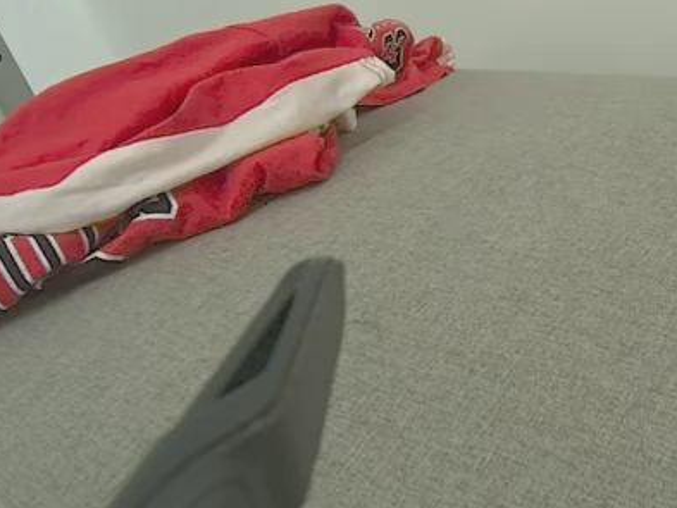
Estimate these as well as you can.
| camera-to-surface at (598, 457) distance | 21.7 centimeters |
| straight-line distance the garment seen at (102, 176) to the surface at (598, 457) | 28.0 centimeters |
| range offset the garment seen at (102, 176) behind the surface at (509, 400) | 17.0 centimeters |
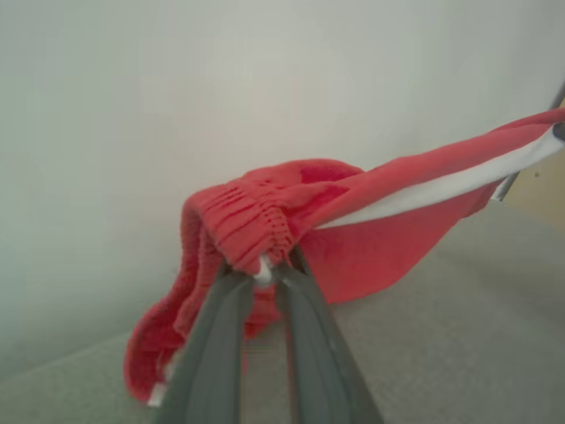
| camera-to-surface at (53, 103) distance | 19.6 centimeters |
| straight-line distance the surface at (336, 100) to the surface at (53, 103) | 31.6 centimeters |
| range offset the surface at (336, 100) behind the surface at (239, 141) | 6.8 centimeters |
